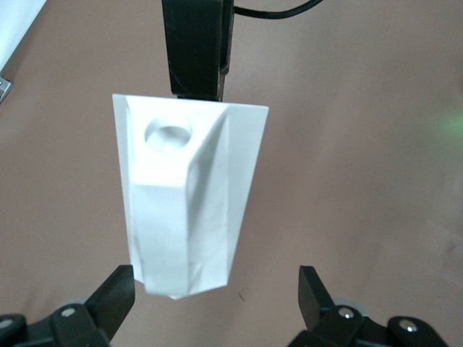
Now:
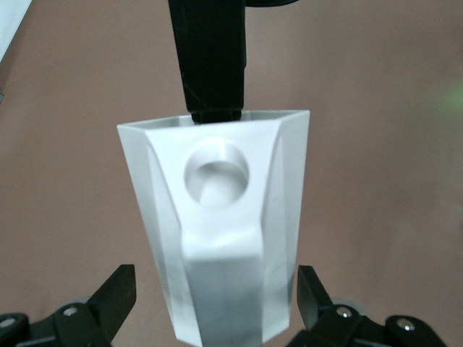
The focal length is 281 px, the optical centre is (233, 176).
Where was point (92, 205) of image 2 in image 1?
[90, 198]
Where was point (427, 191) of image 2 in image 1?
[416, 212]
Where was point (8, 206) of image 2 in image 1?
[7, 192]
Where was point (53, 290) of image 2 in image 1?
[44, 278]
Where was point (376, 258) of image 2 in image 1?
[362, 273]
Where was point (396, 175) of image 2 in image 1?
[387, 193]
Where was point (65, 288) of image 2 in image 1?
[56, 277]
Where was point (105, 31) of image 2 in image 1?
[118, 30]
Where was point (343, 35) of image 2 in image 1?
[347, 54]
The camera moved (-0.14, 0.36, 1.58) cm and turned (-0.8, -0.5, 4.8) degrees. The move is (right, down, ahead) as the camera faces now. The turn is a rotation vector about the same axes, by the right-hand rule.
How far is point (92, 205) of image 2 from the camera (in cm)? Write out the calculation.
Same point in image 1: (90, 198)
Lens distortion: small
Corrected for the turn = (90, 198) rotated by (0.8, 0.5, -4.8) degrees = (95, 206)
Disparity in x = 95 - 92 = 3 px, too small to triangulate
Depth: about 56.8 cm
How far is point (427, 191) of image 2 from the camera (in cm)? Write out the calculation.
Same point in image 1: (416, 212)
Lens distortion: small
Corrected for the turn = (416, 212) rotated by (0.8, 0.5, -4.8) degrees = (421, 193)
Disparity in x = 421 - 427 = -6 px, too small to triangulate
Depth: about 57.6 cm
